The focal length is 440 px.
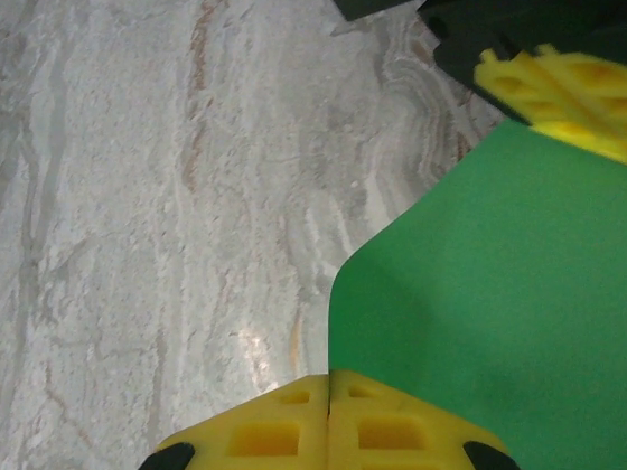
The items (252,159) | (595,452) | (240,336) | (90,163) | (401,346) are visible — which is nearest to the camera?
(595,452)

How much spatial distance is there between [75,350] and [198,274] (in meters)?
0.066

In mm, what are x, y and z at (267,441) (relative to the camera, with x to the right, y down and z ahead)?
(-8, 34, 73)

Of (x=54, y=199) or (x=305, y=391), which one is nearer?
(x=305, y=391)

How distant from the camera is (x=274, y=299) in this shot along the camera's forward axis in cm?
15.3

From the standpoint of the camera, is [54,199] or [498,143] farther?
[54,199]

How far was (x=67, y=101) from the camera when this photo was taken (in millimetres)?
255

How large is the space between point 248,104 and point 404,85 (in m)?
0.070

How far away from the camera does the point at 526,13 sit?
7.2 centimetres

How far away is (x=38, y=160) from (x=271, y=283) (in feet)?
0.582

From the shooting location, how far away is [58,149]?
0.242 metres

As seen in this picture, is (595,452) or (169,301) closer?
(595,452)

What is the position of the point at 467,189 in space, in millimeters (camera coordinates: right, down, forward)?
(46, -14, 130)

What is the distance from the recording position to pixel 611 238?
0.108 meters

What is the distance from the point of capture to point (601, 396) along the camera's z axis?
0.099 m

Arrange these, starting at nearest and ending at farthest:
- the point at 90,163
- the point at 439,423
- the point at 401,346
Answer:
the point at 439,423
the point at 401,346
the point at 90,163

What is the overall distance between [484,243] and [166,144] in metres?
0.150

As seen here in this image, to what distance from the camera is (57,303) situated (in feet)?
0.657

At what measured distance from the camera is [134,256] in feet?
0.621

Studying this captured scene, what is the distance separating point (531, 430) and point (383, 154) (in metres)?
0.095

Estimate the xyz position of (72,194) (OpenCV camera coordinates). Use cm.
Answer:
(-12.2, -2.1, 22.3)

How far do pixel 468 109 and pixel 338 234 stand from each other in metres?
0.061

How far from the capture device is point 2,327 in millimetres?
211
